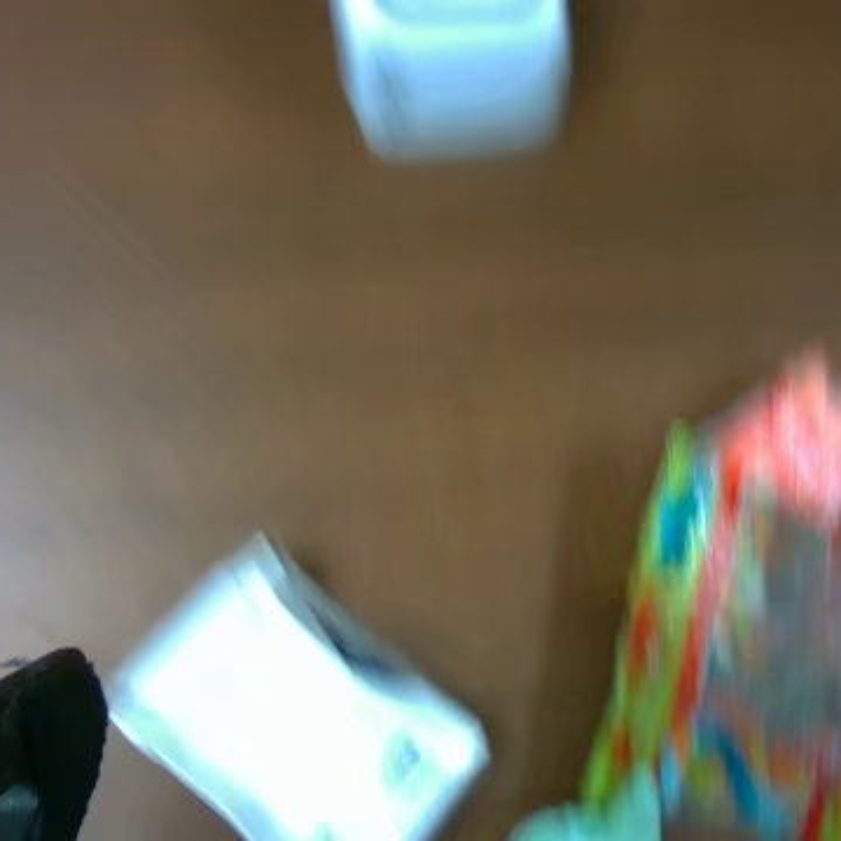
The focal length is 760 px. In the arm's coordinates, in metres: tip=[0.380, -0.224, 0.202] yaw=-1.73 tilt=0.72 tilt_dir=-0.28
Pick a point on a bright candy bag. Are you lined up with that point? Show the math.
Bright candy bag: pixel (783, 596)
Spot straight below the gripper: (435, 643)
Error right in the picture: about 0.128 m
Error up in the picture: about 0.018 m
Picture right, in the arm's axes = (cos(yaw), sin(yaw)) = (cos(-1.73), sin(-1.73)) = (-0.159, -0.987)
Picture up, in the arm's axes = (-sin(yaw), cos(yaw)) = (0.987, -0.159)
Move = error right * picture right + error up * picture up = 0.128 * (-0.159, -0.987) + 0.018 * (0.987, -0.159) = (-0.003, -0.129) m
New position = tip + move = (0.380, -0.224) + (-0.003, -0.129) = (0.377, -0.353) m
Distance to move = sqrt((-0.003)^2 + (-0.129)^2) = 0.129 m
Lined up (within 0.02 m)? 0.129 >= 0.02, so no
